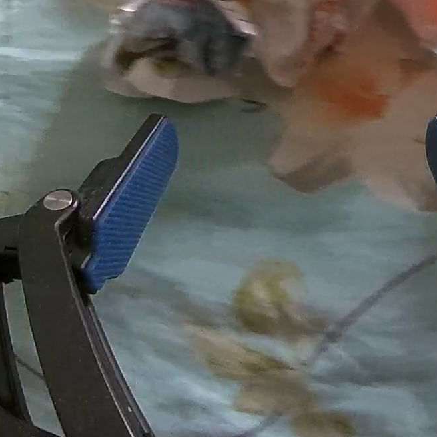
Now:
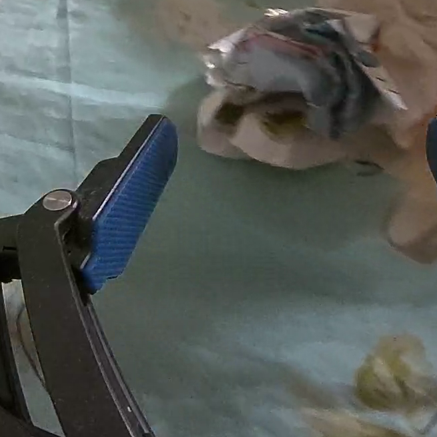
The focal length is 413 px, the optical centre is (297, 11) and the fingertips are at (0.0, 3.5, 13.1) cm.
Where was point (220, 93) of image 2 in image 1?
[117, 40]
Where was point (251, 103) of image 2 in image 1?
[149, 50]
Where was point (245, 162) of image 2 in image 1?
[144, 99]
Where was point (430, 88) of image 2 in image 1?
[298, 28]
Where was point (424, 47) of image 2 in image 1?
out of view
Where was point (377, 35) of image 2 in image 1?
out of view
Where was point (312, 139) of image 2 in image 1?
[195, 75]
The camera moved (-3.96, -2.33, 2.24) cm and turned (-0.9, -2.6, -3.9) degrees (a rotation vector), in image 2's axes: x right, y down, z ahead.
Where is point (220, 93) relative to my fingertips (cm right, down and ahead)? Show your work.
Match in image 1: (117, 40)
Lens distortion: too large to triangulate
Estimated depth ≈ 13.8 cm
Right of the camera = (x − centre x) × depth / focal length = (220 − 297) × 13.8 / 413 = -2.6 cm
Down from the camera = (y − centre y) × depth / focal length = (93 − 11) × 13.8 / 413 = 2.7 cm
From the fingertips = (right, down, depth) − fingertips = (-2.6, 2.7, 13.8) − (0.0, 3.5, 13.1) = (-2.6, -0.8, 0.7) cm
Would the fingertips close on that exact spot? maybe
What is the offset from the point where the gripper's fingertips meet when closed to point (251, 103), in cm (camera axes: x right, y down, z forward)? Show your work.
Match in image 1: (149, 50)
Lens distortion: too large to triangulate
Estimated depth ≈ 13.6 cm
Right of the camera = (x − centre x) × depth / focal length = (251 − 297) × 13.6 / 413 = -1.5 cm
Down from the camera = (y − centre y) × depth / focal length = (103 − 11) × 13.6 / 413 = 3.0 cm
From the fingertips = (right, down, depth) − fingertips = (-1.5, 3.0, 13.6) − (0.0, 3.5, 13.1) = (-1.5, -0.5, 0.5) cm
Would the fingertips close on that exact spot? maybe
